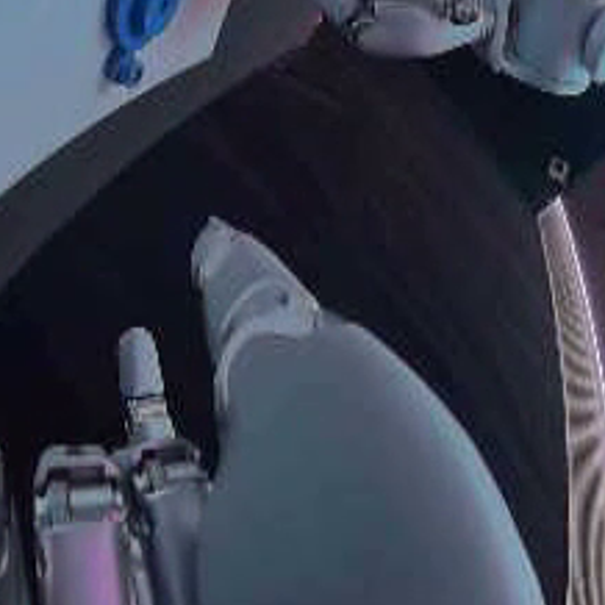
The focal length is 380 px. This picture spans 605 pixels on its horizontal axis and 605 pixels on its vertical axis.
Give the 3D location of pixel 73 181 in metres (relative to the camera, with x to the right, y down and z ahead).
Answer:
(-0.186, -0.091, 0.275)

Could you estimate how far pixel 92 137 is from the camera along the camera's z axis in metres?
0.270

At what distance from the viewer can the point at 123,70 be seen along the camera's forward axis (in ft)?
0.722

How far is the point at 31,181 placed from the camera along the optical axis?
0.718ft

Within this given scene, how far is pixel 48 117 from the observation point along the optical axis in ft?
0.631

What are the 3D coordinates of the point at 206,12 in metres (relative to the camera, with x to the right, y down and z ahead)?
(-0.076, -0.214, 0.304)

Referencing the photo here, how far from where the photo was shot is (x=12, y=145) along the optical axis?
0.172 meters

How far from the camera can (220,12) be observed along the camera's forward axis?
327 mm

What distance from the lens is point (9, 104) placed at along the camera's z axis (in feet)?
0.505

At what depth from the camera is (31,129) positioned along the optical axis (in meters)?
0.183

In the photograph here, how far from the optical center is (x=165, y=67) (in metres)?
0.300
